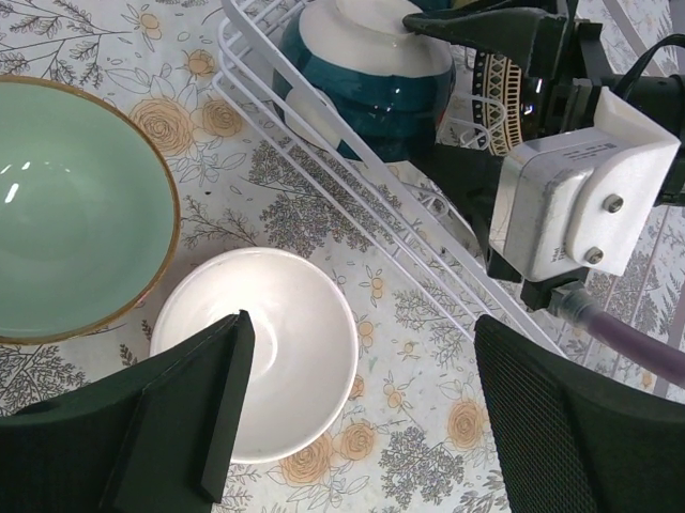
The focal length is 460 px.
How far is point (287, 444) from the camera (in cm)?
25.7
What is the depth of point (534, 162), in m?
0.147
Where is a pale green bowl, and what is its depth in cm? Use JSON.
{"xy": [18, 203], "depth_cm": 22.7}
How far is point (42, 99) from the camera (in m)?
0.212
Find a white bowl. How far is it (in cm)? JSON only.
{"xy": [286, 322], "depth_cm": 30.9}
